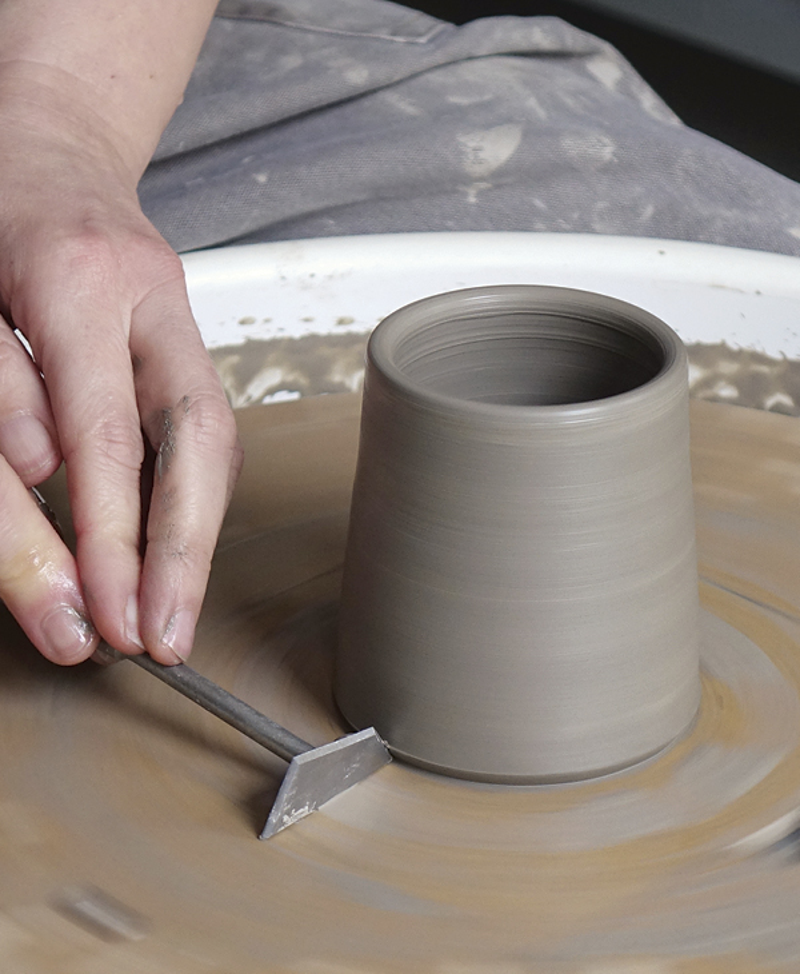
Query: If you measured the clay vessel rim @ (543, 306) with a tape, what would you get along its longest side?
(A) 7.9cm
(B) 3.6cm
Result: (A) 7.9cm
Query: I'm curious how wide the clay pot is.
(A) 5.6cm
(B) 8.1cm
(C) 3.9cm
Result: (B) 8.1cm
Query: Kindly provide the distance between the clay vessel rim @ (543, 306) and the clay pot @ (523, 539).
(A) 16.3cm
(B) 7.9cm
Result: (B) 7.9cm
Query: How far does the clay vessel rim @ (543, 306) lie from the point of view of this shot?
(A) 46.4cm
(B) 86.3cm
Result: (A) 46.4cm
